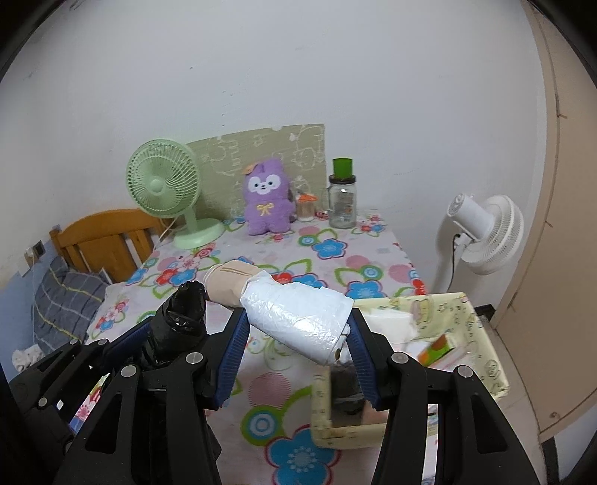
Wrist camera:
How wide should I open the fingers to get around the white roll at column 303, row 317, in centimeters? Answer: Something like 3.2 centimeters.
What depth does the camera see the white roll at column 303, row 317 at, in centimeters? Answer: The camera is 10.5 centimeters from the white roll at column 303, row 317.
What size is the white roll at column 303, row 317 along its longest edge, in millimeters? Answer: My estimate is 55 millimeters.
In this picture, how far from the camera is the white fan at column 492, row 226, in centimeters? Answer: The camera is 52.8 centimeters from the white fan at column 492, row 226.
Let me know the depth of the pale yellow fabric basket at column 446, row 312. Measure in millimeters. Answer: Roughly 254 millimeters.
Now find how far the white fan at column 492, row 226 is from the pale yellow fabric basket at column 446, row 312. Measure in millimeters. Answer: The distance is about 528 millimeters.
